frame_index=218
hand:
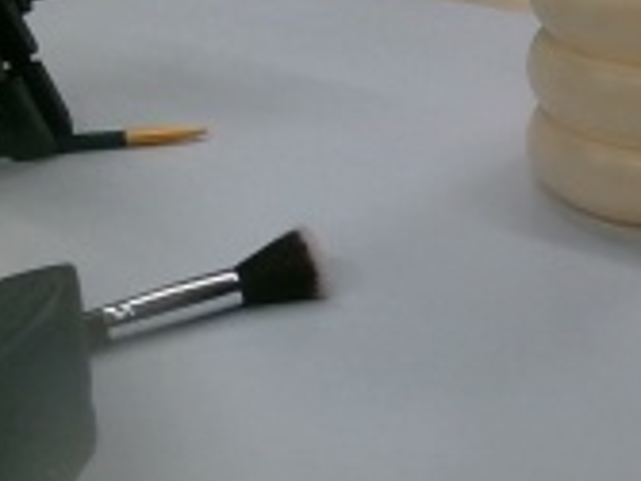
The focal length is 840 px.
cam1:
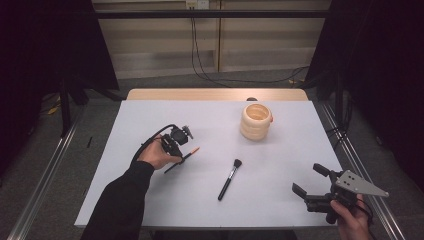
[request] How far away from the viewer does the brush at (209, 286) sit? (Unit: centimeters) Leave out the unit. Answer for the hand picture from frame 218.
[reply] 29.2
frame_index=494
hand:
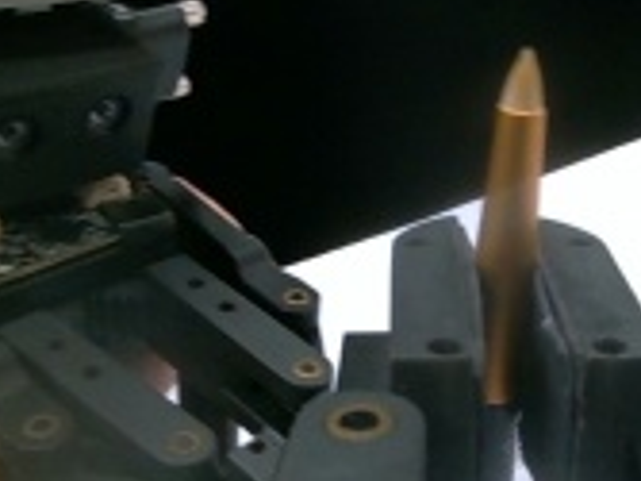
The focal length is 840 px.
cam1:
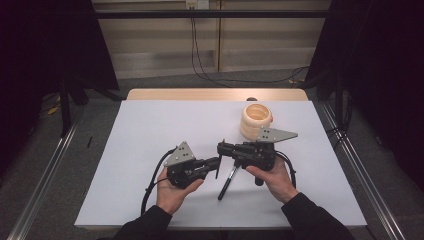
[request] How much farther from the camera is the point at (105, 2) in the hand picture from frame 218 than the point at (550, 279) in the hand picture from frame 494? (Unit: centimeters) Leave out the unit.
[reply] 56.5
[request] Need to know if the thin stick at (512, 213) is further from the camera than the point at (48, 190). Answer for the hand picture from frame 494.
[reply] no
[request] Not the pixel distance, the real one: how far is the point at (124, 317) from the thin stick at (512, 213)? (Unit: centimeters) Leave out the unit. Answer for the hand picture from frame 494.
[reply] 10.7
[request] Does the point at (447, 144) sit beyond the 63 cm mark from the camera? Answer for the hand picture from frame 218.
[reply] no
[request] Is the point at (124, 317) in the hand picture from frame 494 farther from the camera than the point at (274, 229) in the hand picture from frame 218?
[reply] no
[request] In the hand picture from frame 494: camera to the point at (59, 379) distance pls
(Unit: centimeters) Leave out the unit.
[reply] 14.1
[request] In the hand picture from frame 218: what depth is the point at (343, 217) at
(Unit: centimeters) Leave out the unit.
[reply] 34.2
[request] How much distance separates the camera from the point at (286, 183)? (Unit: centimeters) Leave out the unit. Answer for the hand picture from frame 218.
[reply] 37.4
